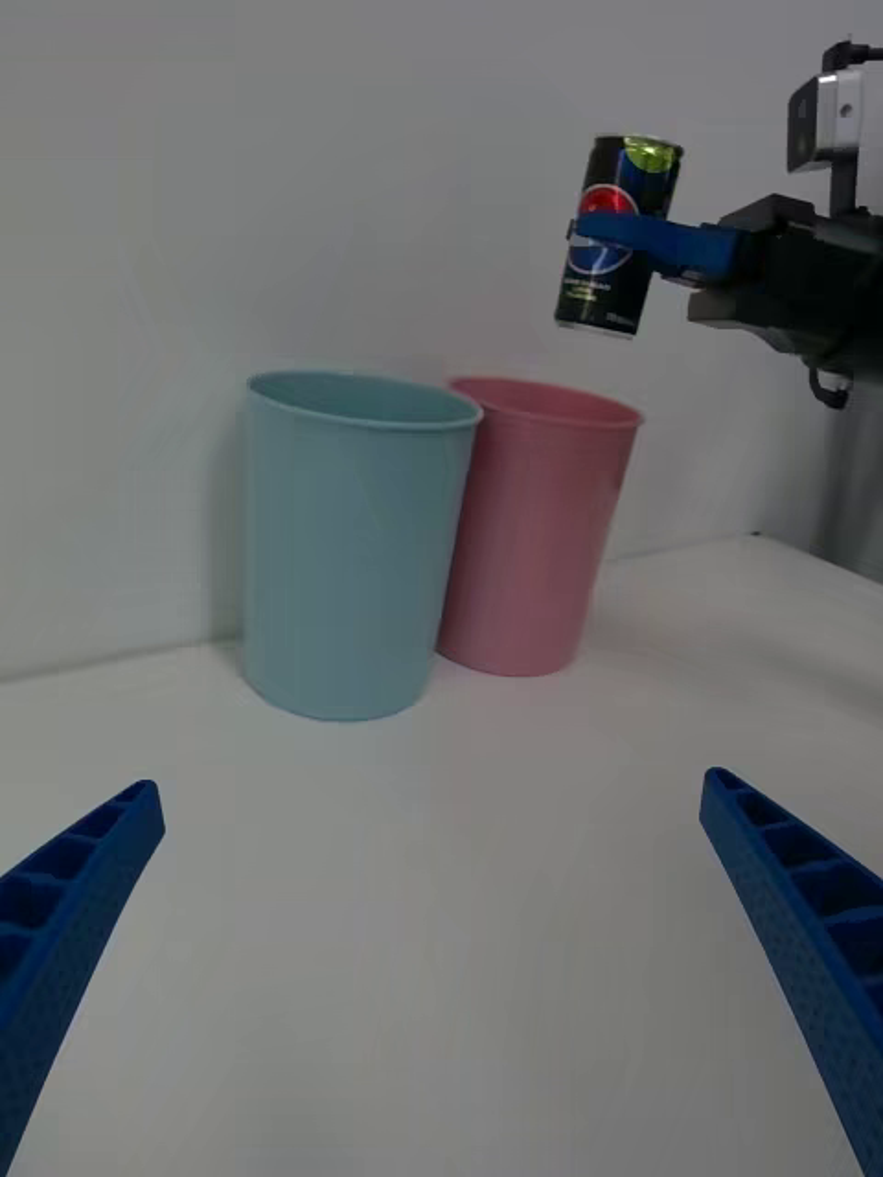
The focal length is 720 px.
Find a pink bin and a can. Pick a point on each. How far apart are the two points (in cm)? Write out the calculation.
Pink bin: pixel (543, 484), depth ≈ 51.5 cm
Can: pixel (596, 287), depth ≈ 38.4 cm
Offset in the image plane ≈ 8.6 cm
Depth offset = 51.5 - 38.4 = 13.1 cm
Distance = √(offset in the image plane² + depth offset²) = √(8.6² + 13.1²) = 15.7 cm
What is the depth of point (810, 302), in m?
0.331
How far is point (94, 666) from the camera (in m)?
0.522
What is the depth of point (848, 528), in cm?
113.8
